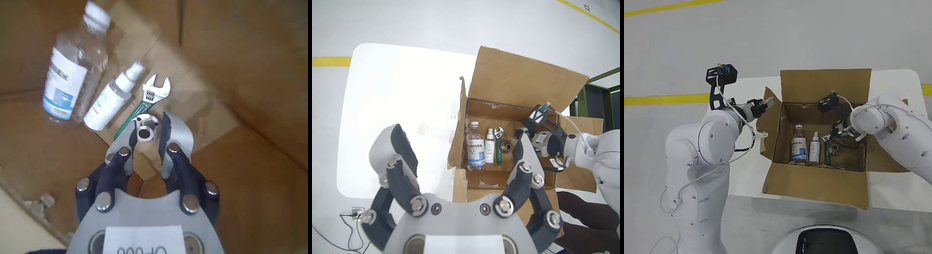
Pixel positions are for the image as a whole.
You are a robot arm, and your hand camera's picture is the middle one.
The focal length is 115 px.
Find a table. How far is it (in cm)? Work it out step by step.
Position in the image: (396, 84)
Edges: (341, 117), (451, 131)
Size in the image = √((451 − 341)² + (131 − 117)²) = 111 px
Physical size ≈ 41.2 cm
Depth = focal length × physical size / size in the image = 115 × 41.2 / 111 = 42.7 cm
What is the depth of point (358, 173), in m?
0.391
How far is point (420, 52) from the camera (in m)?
0.455
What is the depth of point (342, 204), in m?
0.845
